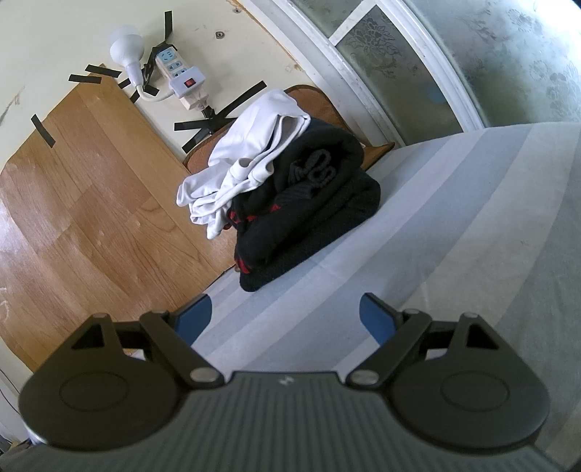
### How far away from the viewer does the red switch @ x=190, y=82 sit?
0.451m

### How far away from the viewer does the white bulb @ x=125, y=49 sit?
0.389m

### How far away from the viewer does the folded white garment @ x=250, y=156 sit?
0.288m

